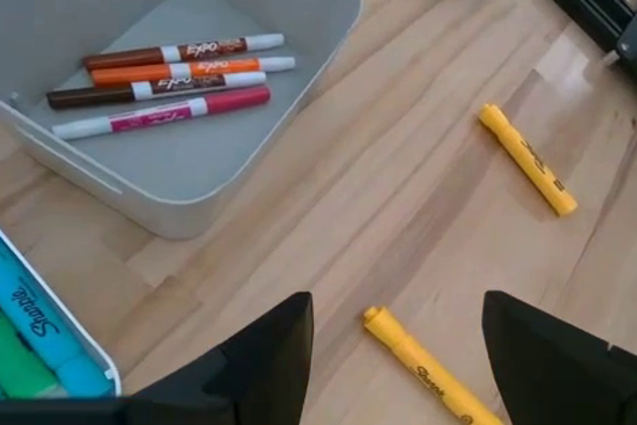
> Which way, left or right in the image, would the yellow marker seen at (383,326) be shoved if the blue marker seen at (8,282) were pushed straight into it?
right
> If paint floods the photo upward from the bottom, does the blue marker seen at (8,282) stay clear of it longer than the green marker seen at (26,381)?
yes
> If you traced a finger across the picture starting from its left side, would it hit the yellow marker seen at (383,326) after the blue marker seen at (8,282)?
yes
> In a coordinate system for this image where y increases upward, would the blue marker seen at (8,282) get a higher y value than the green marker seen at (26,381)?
yes
